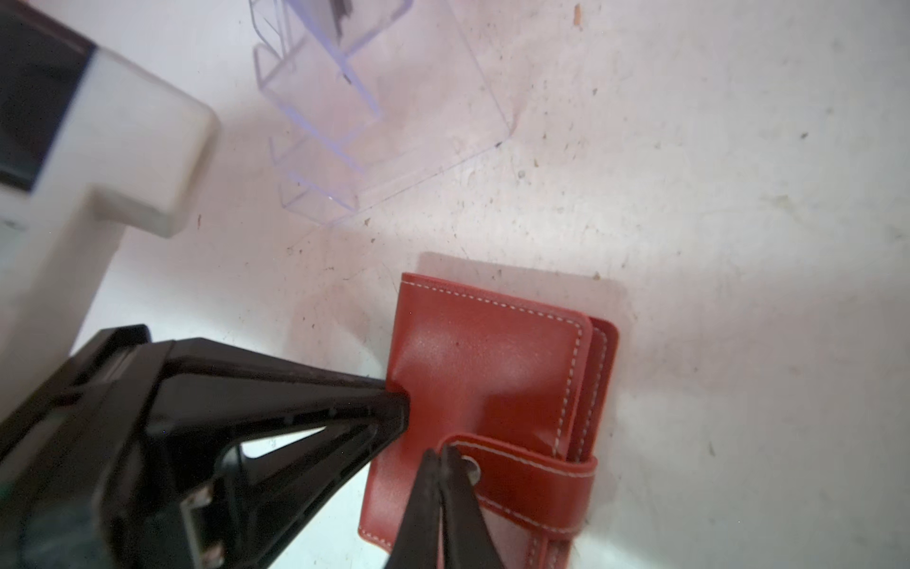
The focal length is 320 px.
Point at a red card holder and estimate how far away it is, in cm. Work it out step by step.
Position in the image: (500, 364)
Edges: (410, 414), (593, 445)
Span in the image = √((593 − 410)² + (445 − 414)²) = 186 px
Real span ≈ 6.4 cm
Depth = focal length × real span ÷ span in the image = 320 × 6.4 ÷ 186 = 11.0 cm
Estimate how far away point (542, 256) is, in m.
0.117
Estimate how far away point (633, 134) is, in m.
0.105
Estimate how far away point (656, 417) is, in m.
0.101
